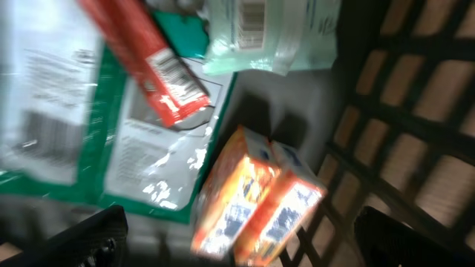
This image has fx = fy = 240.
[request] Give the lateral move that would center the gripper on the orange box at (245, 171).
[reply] 0.4 cm to the right
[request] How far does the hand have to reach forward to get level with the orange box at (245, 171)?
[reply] ~4.2 cm
